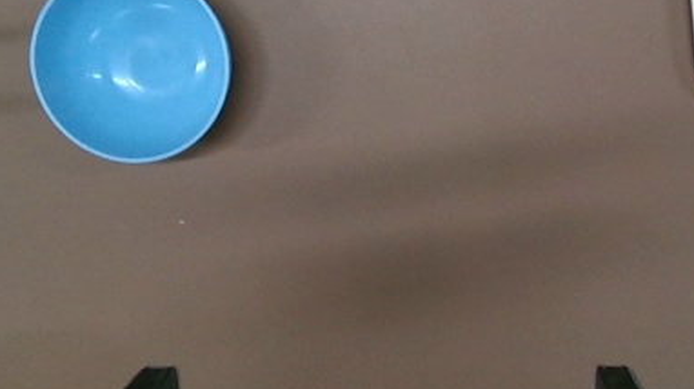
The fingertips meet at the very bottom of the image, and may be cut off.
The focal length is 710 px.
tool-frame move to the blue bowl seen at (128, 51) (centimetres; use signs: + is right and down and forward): (-21, -8, 35)
